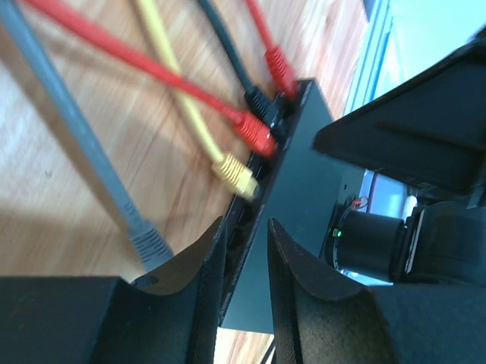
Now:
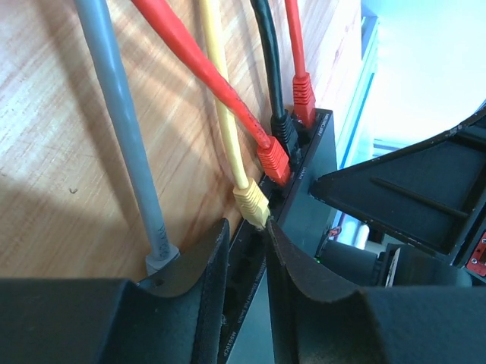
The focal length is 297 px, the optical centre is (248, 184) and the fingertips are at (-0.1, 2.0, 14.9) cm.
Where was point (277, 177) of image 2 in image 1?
[259, 150]
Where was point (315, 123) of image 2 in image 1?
[297, 93]
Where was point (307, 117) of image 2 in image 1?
[288, 88]
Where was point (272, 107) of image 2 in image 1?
[242, 85]
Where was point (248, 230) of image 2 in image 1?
[240, 203]
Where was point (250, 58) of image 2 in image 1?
[211, 43]
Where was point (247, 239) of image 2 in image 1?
[239, 211]
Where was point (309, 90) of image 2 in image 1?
[282, 63]
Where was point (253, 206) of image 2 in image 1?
[234, 178]
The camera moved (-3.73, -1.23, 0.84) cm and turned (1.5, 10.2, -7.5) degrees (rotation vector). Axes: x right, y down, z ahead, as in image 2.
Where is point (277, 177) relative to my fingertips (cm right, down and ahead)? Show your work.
Same point in image 1: (259, 150)
Lens distortion: small
Without the rotation = (259, 150) rotated by (-1.5, -10.2, 7.5) degrees = (210, 156)
Disparity in x = 210 - 277 = -67 px
Pixels from centre = 210 - 248 = -38 px
Depth = (focal length * move right - pixels from centre * move ahead) / disparity = (297 * (-3.73) - (-38) * 0.84) / (-67) = (-1107.81 - (-31.92)) / (-67) = -1075.89 / (-67) = 16.1 cm
Right of the camera = (x - centre x) * depth / focal length = (277 - 248) * 16.1 / 297 = 1.6 cm
Down from the camera = (y - centre y) * depth / focal length = (177 - 184) * 16.1 / 297 = -0.4 cm
From the fingertips = (right, down, depth) - fingertips = (1.6, -0.4, 16.1) - (-0.1, 2.0, 14.9) = (1.7, -2.4, 1.2) cm
Between the fingers? no
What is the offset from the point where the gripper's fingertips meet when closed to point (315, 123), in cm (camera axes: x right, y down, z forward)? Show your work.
Same point in image 1: (297, 93)
Lens distortion: small
Without the rotation = (297, 93) rotated by (-1.5, -10.2, 7.5) degrees = (254, 106)
Disparity in x = 254 - 315 = -61 px
Pixels from centre = 254 - 248 = 6 px
Depth = (focal length * move right - pixels from centre * move ahead) / disparity = (297 * (-3.73) - 6 * 0.84) / (-61) = (-1107.81 - 5.04) / (-61) = -1112.85 / (-61) = 18.2 cm
Right of the camera = (x - centre x) * depth / focal length = (315 - 248) * 18.2 / 297 = 4.1 cm
Down from the camera = (y - centre y) * depth / focal length = (123 - 184) * 18.2 / 297 = -3.7 cm
From the fingertips = (right, down, depth) - fingertips = (4.1, -3.7, 18.2) - (-0.1, 2.0, 14.9) = (4.2, -5.7, 3.3) cm
Between the fingers? no
